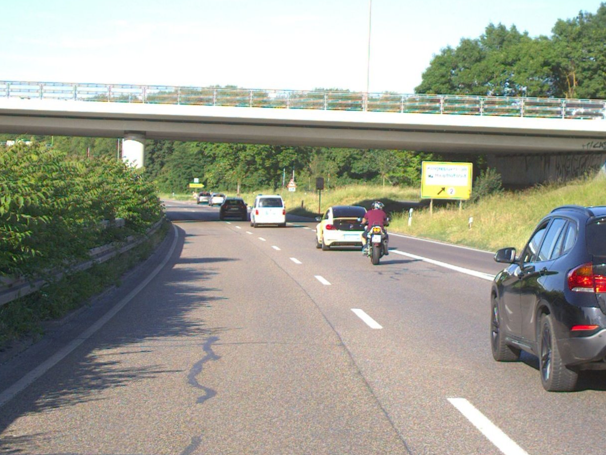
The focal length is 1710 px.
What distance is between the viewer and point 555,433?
38.1ft

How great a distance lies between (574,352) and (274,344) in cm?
552

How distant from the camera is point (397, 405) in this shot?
13.2 meters

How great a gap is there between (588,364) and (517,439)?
1.91 m

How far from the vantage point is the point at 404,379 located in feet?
49.8

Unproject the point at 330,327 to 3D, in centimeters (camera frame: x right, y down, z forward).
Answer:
(34, 125, 2145)

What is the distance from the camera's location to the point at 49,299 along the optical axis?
19.1 m

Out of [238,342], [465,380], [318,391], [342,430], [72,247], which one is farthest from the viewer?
[72,247]

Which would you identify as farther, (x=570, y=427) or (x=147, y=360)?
(x=147, y=360)

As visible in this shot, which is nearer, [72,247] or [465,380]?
[465,380]

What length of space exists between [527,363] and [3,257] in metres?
5.14

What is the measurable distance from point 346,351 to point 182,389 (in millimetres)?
3965

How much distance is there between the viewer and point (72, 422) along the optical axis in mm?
12069

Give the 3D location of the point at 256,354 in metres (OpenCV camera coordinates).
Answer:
(-0.48, 1.30, 17.71)

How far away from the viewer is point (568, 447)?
35.9 ft

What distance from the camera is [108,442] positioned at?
11.1 m

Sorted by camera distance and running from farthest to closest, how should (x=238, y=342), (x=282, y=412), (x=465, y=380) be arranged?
1. (x=238, y=342)
2. (x=465, y=380)
3. (x=282, y=412)

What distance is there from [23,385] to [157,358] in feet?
8.89

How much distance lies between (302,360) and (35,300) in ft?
11.3

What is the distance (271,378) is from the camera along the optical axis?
15.2 meters

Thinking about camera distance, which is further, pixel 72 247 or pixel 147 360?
pixel 72 247

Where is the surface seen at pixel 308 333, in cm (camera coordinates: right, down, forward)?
(6, 125, 2037)

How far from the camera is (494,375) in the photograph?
15.6 m
